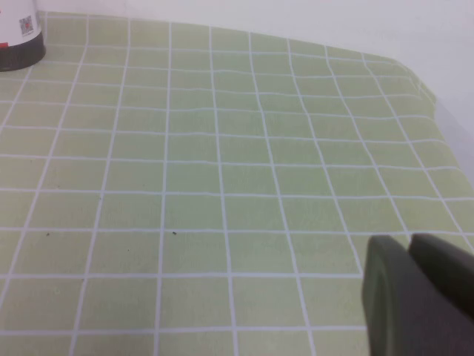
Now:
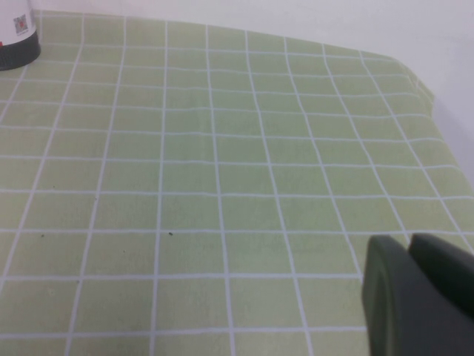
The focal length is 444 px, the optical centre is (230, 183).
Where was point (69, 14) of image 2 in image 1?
[73, 15]
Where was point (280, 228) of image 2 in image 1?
[283, 228]
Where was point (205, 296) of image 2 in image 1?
[208, 295]
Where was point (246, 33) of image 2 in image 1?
[249, 34]
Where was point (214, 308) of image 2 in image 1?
[217, 307]
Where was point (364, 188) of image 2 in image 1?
[366, 189]
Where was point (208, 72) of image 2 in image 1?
[211, 73]
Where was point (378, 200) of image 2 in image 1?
[380, 201]
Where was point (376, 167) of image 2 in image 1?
[378, 168]
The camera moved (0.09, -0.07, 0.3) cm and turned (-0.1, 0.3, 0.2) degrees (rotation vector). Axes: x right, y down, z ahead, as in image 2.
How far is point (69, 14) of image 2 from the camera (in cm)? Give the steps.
Match in image 1: (73, 15)
Lens distortion: small
With the camera's turn undone = (73, 15) rotated by (0.1, -0.3, -0.2) degrees = (70, 14)
Disparity in x = 70 - 69 = 1 px, too small to triangulate
Depth ≈ 52.8 cm
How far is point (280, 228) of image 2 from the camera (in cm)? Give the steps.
Match in image 1: (283, 228)
Lens distortion: small
With the camera's turn undone = (283, 228) rotated by (0.1, -0.3, -0.2) degrees = (281, 227)
Disparity in x = 281 - 280 = 1 px, too small to triangulate
Depth ≈ 35.4 cm
